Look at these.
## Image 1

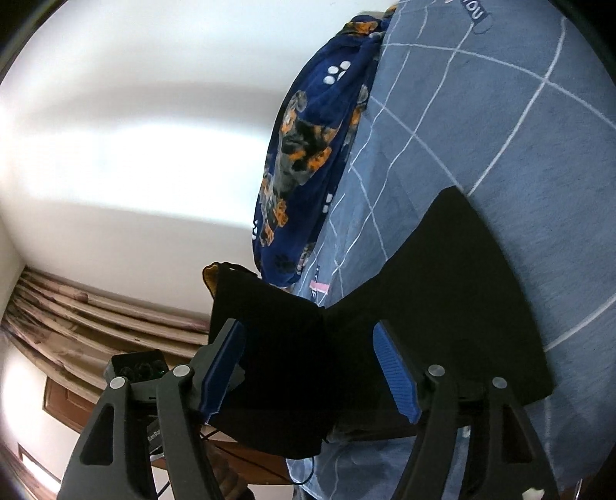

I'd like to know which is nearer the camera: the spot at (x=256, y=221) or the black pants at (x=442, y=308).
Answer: The closer one is the black pants at (x=442, y=308).
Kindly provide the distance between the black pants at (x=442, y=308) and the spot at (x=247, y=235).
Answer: Roughly 78.4 centimetres in a straight line.
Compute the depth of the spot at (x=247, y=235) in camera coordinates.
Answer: Its depth is about 85.6 centimetres.
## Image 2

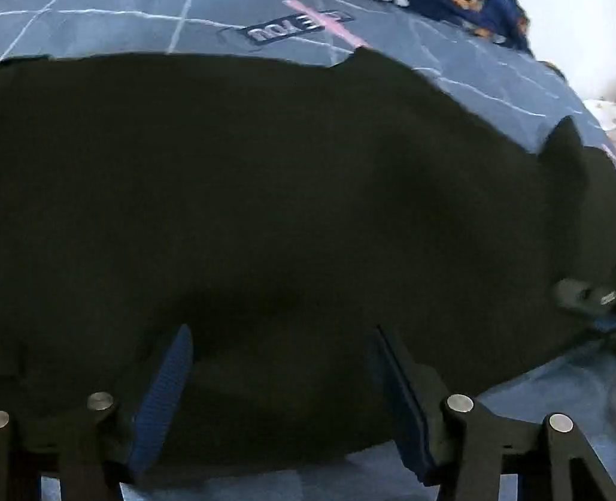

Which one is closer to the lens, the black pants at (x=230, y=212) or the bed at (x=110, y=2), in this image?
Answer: The black pants is closer.
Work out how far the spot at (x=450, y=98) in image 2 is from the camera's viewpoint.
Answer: It's about 26.0 centimetres away.
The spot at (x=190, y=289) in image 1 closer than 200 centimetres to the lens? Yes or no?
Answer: Yes.
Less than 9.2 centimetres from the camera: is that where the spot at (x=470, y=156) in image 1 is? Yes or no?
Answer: No.
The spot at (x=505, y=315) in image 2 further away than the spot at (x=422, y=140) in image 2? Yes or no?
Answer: No.
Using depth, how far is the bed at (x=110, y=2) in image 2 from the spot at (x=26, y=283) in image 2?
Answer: Around 25.4 centimetres, point to point.
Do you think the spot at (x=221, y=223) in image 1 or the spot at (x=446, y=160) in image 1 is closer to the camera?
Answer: The spot at (x=446, y=160) in image 1 is nearer the lens.
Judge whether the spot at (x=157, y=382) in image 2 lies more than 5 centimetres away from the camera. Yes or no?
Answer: Yes.
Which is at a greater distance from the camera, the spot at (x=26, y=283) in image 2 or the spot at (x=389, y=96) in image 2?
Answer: The spot at (x=389, y=96) in image 2 sits farther back.
